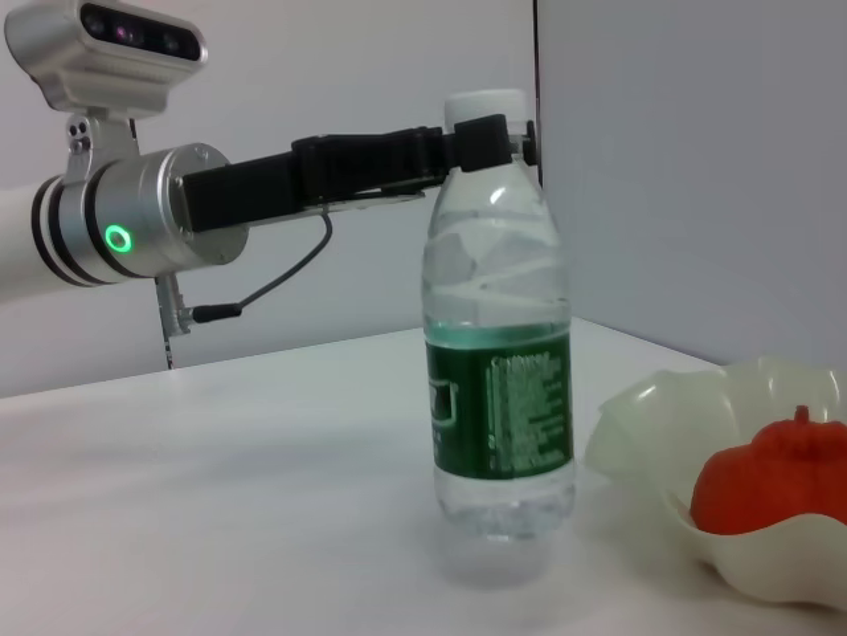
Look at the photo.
The bottle seen at (495, 277) and the green label seen at (498, 400): distance?
a: 0.18 m b: 0.05 m c: 0.09 m

b

Hey, how wide's the green label?
a: 0.02 m b: 0.05 m c: 0.01 m d: 0.03 m

b

I'd like the real length of the bottle, please.
a: 0.17 m b: 0.08 m c: 0.04 m d: 0.02 m

a

